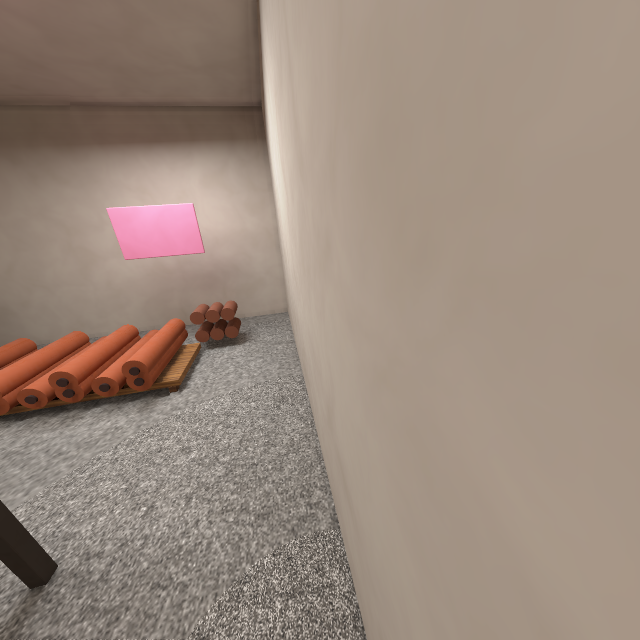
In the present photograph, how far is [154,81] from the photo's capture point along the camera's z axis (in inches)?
87.96

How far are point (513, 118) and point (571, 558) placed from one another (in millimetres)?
228

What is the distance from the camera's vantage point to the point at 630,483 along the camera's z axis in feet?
0.319

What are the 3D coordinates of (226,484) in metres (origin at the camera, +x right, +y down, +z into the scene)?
(-0.502, 0.883, 1.283)

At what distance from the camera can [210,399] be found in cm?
194.4

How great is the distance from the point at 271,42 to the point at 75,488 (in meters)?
2.459

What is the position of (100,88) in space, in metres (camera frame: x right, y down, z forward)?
(-2.091, -2.205, 2.277)

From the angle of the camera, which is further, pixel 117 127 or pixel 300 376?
pixel 117 127

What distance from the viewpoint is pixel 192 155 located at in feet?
9.421

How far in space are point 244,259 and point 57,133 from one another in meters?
2.254

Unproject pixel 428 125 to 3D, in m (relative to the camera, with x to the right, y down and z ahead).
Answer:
(0.082, -0.148, 0.181)

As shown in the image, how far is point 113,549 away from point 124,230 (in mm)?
2593

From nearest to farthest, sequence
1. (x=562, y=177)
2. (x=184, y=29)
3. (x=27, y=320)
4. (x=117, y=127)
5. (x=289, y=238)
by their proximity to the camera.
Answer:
(x=562, y=177) → (x=289, y=238) → (x=184, y=29) → (x=117, y=127) → (x=27, y=320)

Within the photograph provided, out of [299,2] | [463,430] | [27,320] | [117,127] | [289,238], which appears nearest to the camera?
[463,430]

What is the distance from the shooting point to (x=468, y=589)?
213mm

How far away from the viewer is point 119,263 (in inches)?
122.60

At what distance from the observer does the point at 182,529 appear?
110.2 cm

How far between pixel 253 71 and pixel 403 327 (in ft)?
10.119

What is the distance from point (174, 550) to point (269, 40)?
7.695 feet

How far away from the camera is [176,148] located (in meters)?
2.819

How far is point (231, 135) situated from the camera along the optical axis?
2879 millimetres

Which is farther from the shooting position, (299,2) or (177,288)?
(177,288)

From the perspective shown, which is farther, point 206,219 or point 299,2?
point 206,219
